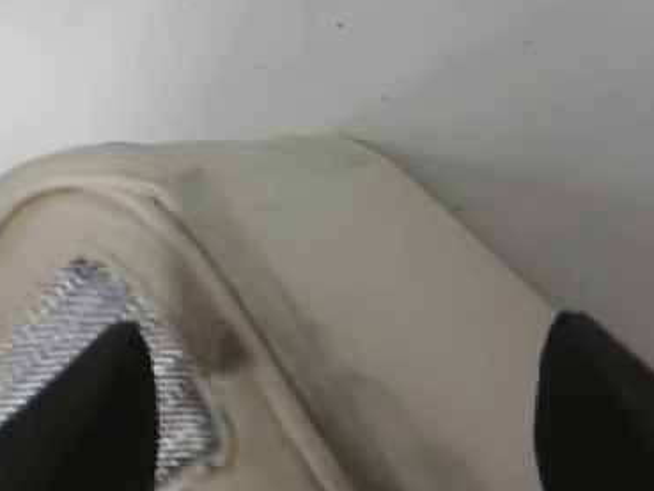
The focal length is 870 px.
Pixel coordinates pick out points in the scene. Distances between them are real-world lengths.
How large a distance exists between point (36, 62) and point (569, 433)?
0.828 ft

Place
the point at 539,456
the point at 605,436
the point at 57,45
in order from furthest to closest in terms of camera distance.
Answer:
1. the point at 57,45
2. the point at 539,456
3. the point at 605,436

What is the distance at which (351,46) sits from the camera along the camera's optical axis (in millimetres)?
257

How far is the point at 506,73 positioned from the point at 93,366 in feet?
0.553

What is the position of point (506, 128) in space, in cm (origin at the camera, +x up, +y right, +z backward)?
(3.3, 5.1, -24.3)

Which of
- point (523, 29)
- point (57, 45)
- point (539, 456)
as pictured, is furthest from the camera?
point (57, 45)

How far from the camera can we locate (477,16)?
240 mm

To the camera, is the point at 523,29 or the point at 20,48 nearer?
the point at 523,29

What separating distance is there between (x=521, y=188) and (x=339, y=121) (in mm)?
59

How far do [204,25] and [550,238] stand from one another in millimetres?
127

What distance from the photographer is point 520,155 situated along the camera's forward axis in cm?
24.3

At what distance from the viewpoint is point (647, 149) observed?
229 millimetres

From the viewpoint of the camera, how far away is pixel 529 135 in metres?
0.241

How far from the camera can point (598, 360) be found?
10.2cm

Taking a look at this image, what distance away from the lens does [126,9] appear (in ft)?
0.938

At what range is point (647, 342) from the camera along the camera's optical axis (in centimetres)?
23.8

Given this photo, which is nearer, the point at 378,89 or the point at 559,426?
the point at 559,426

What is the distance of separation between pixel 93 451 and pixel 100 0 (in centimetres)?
22.4

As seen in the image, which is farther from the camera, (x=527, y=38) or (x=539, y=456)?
(x=527, y=38)

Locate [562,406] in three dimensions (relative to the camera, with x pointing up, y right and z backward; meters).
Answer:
(-0.020, 0.029, -0.108)

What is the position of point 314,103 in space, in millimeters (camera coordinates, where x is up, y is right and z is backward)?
(44, -4, -265)

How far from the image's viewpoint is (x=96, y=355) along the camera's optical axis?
0.107 m

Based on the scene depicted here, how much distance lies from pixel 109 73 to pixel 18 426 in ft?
0.718
